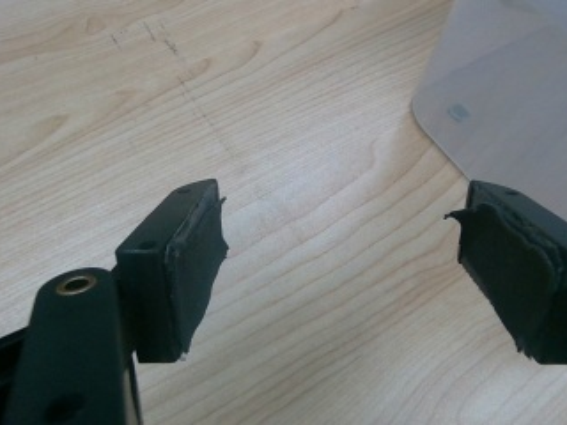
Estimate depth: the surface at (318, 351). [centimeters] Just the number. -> 16.0
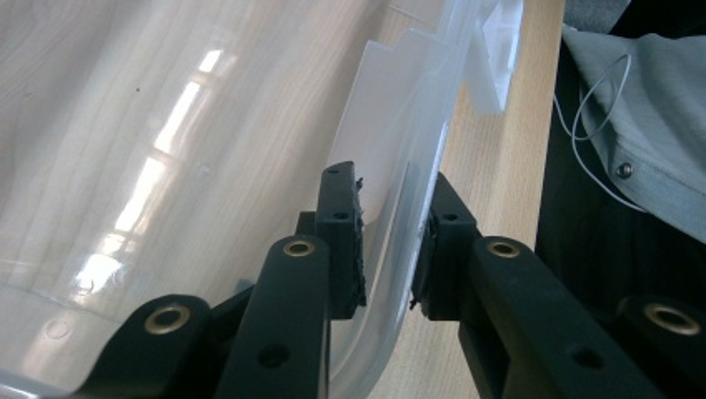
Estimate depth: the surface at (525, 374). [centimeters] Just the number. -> 5.4
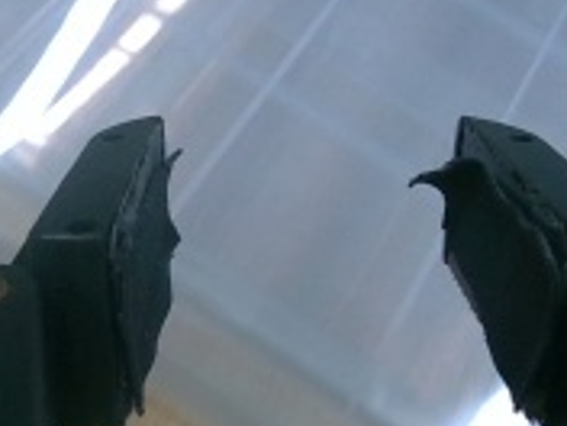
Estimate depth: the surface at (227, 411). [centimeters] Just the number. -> 28.2
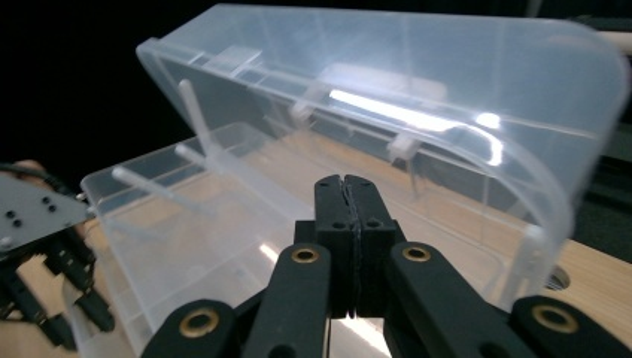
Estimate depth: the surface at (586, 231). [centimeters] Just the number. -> 132.2
